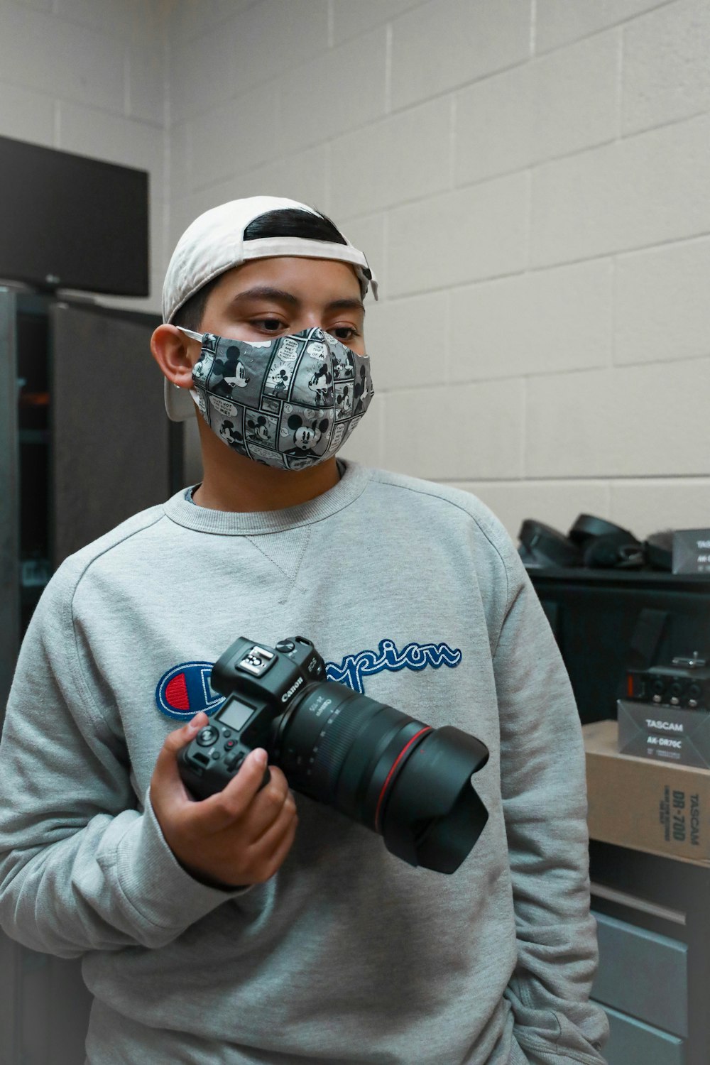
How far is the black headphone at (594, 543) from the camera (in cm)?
153.3
